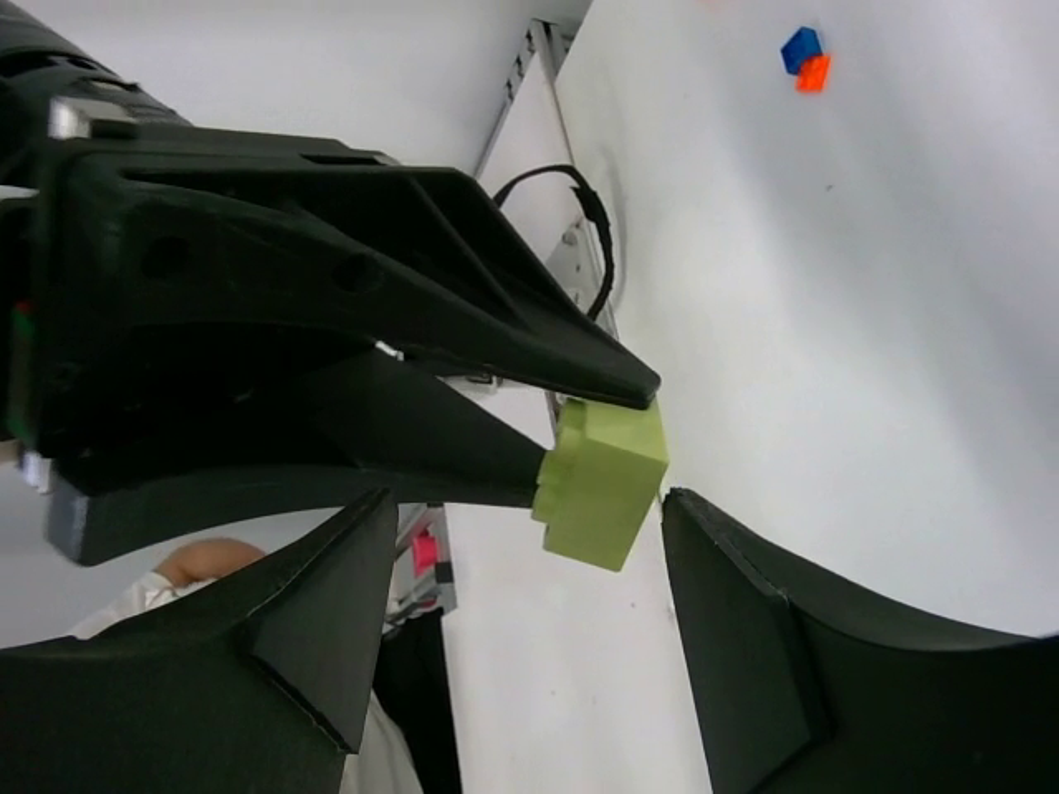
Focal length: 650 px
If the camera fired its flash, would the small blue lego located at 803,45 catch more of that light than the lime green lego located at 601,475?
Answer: No.
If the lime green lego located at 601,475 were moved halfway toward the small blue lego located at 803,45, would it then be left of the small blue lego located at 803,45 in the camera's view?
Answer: Yes.
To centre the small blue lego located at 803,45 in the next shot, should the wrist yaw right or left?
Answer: Right.
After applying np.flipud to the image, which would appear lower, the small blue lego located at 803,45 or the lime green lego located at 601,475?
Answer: The small blue lego.
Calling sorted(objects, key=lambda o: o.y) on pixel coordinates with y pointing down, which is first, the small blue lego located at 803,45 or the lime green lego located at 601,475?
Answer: The small blue lego.
